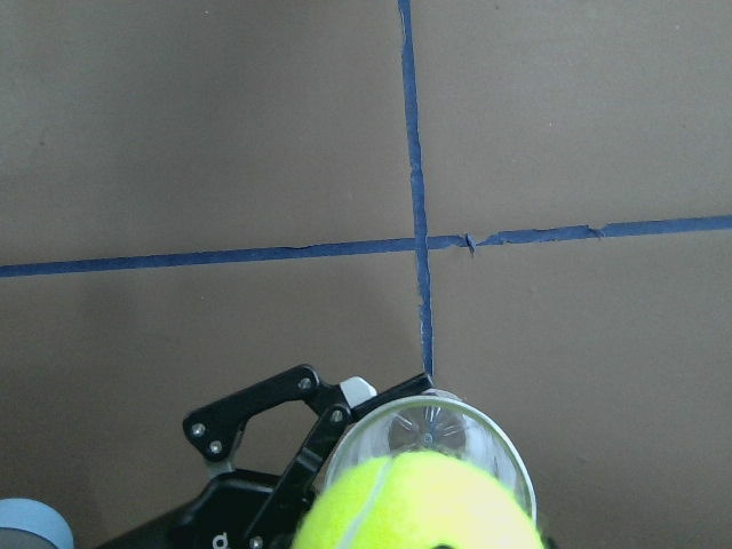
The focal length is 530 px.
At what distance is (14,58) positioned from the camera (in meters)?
0.471

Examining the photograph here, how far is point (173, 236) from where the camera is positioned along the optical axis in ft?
1.432

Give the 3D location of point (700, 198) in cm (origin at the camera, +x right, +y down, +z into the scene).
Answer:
(24.7, -5.5, 39.1)

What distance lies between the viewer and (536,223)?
403mm

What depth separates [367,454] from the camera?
0.204m

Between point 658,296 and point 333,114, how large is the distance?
28.5 cm

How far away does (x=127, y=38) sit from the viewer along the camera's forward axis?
0.459m

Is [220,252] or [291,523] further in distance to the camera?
[220,252]

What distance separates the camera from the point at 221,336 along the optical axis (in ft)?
1.389

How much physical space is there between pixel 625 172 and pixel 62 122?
18.37 inches

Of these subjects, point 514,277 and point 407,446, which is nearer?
point 407,446

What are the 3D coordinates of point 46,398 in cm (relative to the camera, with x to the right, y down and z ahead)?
(-26.5, 10.4, 43.5)

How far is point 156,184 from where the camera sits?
443 millimetres

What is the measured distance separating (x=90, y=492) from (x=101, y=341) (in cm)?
12.0

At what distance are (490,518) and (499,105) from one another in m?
0.348

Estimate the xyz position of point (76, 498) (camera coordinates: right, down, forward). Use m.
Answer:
(-0.234, 0.181, 0.424)

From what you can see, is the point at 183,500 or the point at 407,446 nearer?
the point at 407,446

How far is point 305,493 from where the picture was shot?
0.706 ft

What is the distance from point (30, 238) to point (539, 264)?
42.2 cm

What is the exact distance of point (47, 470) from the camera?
1.406ft

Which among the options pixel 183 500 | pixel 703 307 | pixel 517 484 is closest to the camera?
pixel 517 484

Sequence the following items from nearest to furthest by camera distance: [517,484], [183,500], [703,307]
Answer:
1. [517,484]
2. [703,307]
3. [183,500]

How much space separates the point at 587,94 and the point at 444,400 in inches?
12.26
